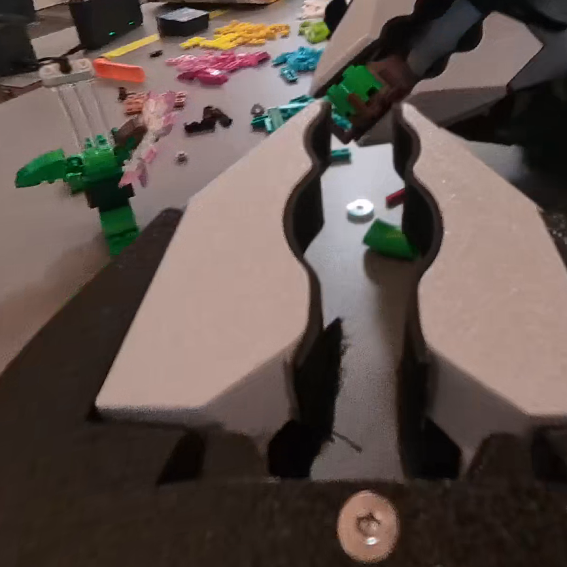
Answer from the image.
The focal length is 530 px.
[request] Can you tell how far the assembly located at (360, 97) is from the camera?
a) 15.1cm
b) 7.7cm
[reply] a)
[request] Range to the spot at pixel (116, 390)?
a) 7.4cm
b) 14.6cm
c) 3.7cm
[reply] a)
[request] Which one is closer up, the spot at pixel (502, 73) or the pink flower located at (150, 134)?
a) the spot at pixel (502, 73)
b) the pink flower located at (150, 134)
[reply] a)
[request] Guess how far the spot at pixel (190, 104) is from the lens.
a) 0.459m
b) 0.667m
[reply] a)
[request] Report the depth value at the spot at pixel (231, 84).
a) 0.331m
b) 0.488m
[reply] b)
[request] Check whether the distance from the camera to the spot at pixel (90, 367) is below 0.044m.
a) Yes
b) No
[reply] b)
